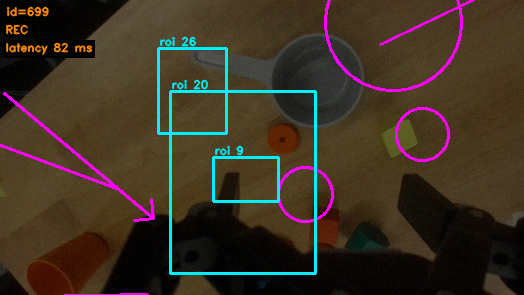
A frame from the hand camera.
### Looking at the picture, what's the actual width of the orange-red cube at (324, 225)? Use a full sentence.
The orange-red cube at (324, 225) is roughly 0.033 metres across.

